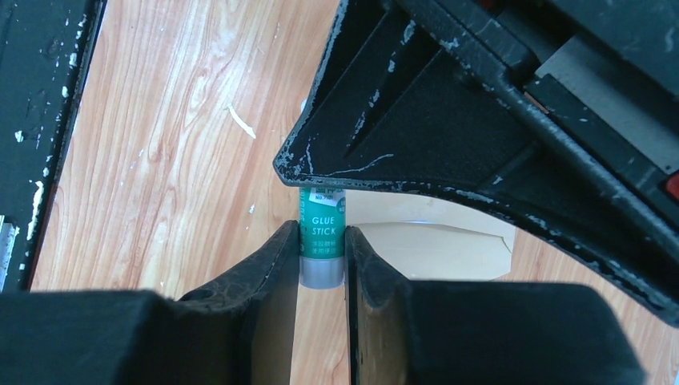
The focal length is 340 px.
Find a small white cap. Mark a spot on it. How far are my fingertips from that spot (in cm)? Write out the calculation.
Where the fingertips would meet: at (322, 232), depth: about 14.9 cm
Small white cap: at (321, 272), depth: about 13.6 cm
Forward = object depth - fingertip depth = 13.6 - 14.9 = -1.3 cm
Right of the fingertips: about 0.0 cm
Down from the fingertips: about 1.4 cm
Total distance = sqrt(forward^2 + right^2 + down^2) = sqrt((-1.3)^2 + 0.0^2 + 1.4^2) = 1.9 cm
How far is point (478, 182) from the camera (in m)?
0.08
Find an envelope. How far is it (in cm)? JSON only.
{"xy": [442, 241], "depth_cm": 32.8}
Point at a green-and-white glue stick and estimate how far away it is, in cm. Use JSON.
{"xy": [321, 200], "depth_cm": 13.2}
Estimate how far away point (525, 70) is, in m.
0.07
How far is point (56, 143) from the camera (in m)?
0.24
